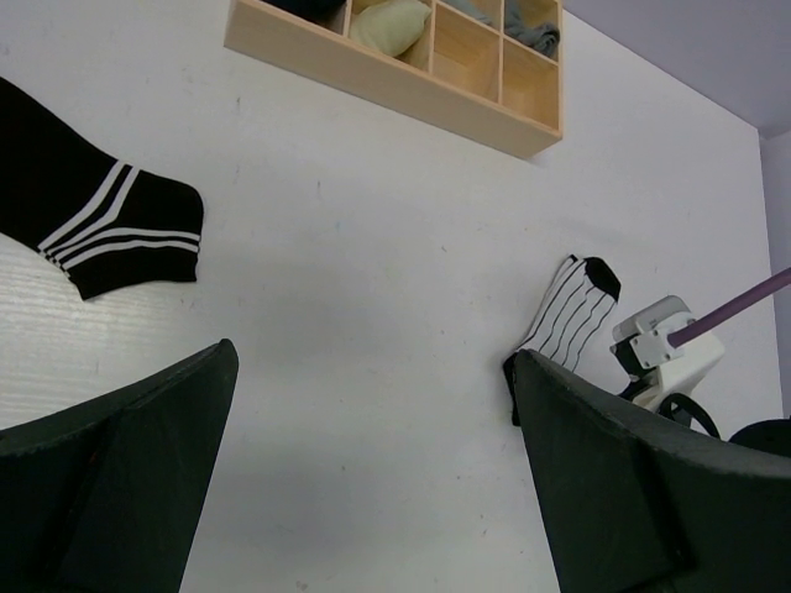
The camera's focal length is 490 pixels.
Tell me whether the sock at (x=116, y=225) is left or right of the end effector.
left
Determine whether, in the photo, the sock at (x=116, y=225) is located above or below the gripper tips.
above
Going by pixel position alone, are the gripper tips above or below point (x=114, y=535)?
above
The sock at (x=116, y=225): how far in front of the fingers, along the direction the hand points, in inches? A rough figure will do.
6
